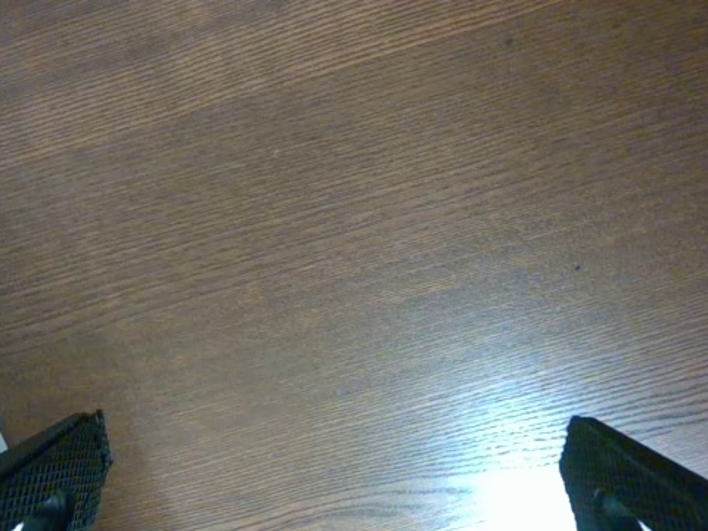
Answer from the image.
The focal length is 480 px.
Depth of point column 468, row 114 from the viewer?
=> Approximately 0.285 meters.
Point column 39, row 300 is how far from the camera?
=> Roughly 0.275 meters from the viewpoint.
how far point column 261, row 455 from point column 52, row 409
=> The distance is about 0.131 meters.
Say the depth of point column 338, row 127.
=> 0.280 meters or so.
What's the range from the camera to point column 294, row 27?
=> Its depth is about 0.272 meters.
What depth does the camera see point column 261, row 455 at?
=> It's about 0.297 meters away.
